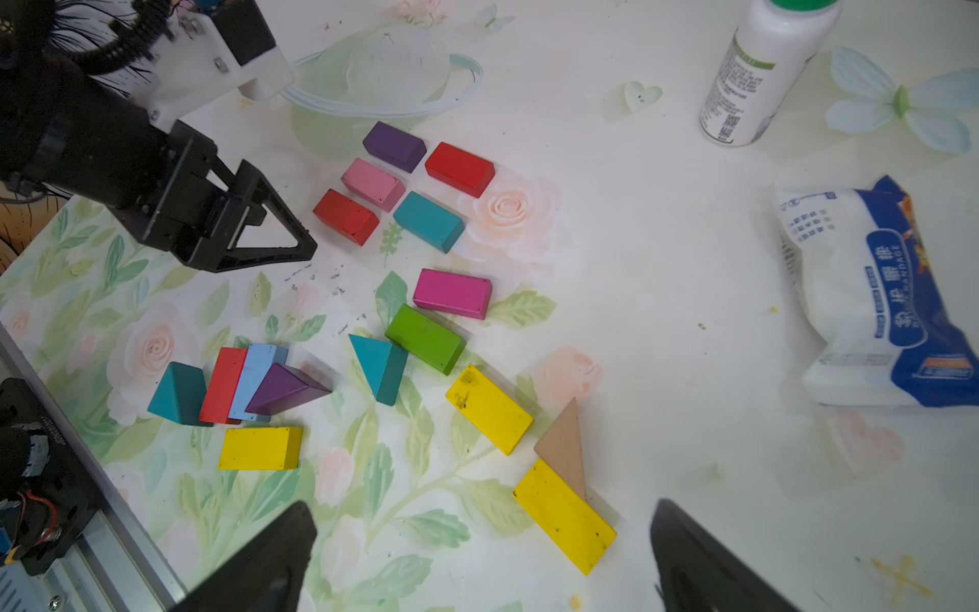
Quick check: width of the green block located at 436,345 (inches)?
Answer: Probably around 1 inch.
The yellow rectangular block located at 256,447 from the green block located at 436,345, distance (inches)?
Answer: Just about 6 inches.
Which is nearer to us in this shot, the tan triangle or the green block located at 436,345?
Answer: Going with the tan triangle.
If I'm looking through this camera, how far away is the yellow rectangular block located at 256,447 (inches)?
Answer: Approximately 11 inches.
